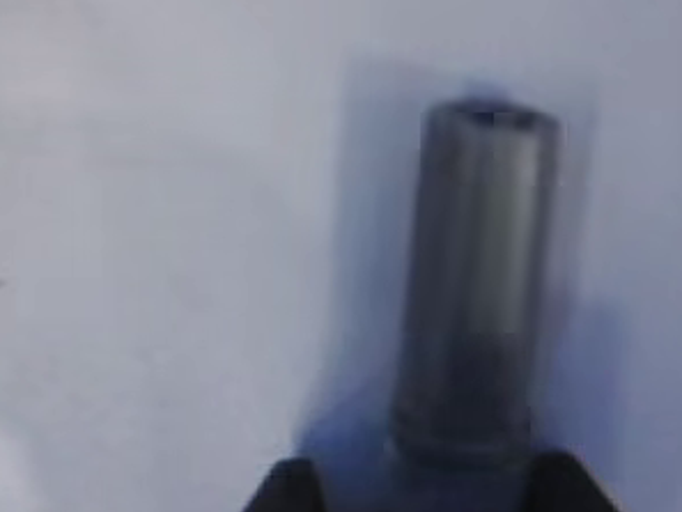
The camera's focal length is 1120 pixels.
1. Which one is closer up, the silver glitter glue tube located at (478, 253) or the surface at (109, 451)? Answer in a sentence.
The silver glitter glue tube located at (478, 253) is nearer the lens.
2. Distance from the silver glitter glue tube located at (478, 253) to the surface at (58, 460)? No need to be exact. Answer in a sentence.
I get 6 centimeters.
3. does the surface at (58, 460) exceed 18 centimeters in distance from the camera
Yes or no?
No
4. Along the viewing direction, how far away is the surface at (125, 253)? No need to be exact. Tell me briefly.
Somewhere near 12 centimeters.
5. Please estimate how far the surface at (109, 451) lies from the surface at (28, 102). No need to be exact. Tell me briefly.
Close to 4 centimeters.
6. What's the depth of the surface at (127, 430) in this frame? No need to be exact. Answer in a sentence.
That's 12 centimeters.
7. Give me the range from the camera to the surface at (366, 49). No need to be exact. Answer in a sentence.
The depth is 10 centimeters.
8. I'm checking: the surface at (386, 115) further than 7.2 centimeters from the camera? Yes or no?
Yes
